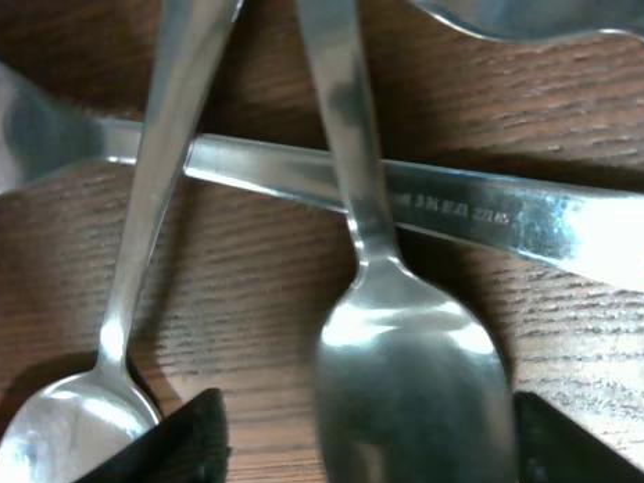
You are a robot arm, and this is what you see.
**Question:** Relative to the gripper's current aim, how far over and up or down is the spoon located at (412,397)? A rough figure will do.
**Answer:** Right: 1 centimeter, up: 1 centimeter

